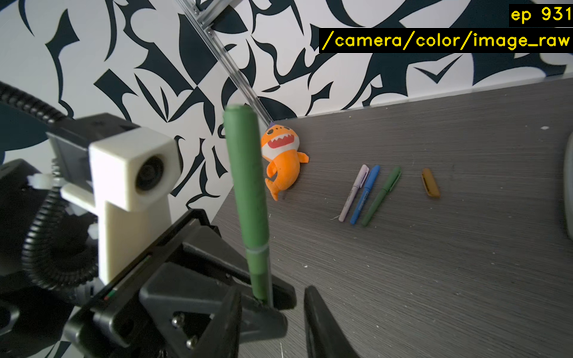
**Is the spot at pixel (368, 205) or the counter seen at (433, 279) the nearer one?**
the counter seen at (433, 279)

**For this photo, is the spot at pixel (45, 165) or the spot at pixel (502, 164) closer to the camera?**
the spot at pixel (502, 164)

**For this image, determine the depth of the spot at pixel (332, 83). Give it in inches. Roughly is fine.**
24 inches

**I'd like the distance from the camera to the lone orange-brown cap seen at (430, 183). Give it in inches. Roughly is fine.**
14 inches

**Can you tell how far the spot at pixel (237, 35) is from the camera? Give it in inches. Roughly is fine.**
26 inches

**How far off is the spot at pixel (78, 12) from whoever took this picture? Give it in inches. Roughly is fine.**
19 inches

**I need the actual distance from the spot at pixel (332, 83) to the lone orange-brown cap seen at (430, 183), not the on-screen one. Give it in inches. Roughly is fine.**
16 inches

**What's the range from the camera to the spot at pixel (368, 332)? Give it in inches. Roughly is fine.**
12 inches

